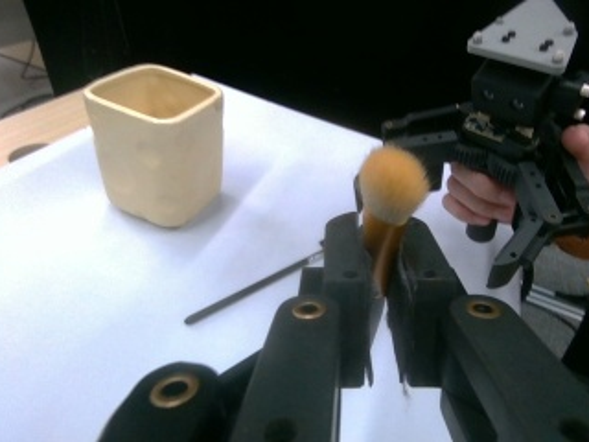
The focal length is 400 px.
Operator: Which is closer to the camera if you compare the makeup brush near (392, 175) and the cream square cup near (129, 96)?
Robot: The makeup brush.
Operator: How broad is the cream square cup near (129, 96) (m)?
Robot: 0.097 m.
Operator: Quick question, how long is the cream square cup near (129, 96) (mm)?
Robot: 139 mm.
